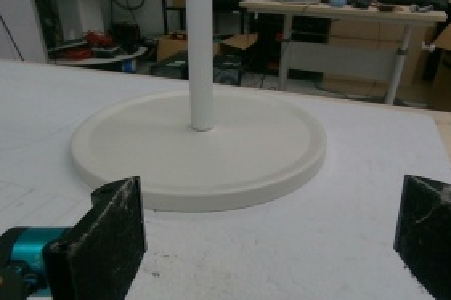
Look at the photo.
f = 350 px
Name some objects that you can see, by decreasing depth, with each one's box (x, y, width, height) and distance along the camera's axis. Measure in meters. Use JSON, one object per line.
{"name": "white desk", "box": [50, 47, 98, 20], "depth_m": 2.550}
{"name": "cardboard box", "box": [157, 34, 100, 27], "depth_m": 2.438}
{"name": "white round stand", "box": [71, 90, 255, 122], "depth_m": 0.263}

